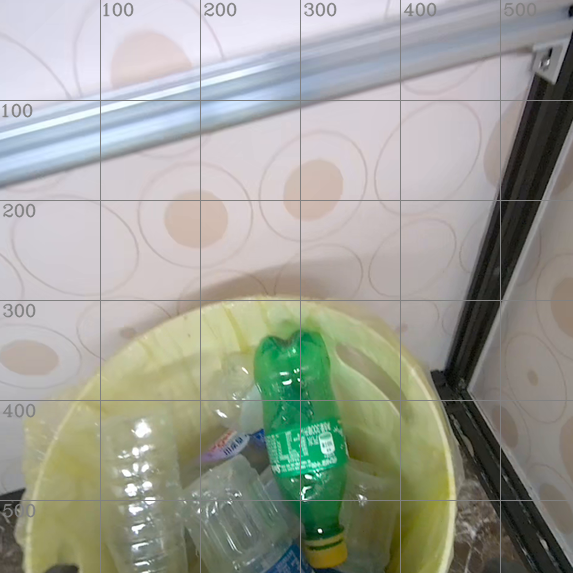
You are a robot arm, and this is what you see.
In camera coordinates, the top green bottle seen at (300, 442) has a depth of 29.3 centimetres.
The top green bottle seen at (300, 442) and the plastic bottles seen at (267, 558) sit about 7.8 centimetres from each other.
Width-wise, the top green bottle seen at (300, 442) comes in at 5.7 centimetres.
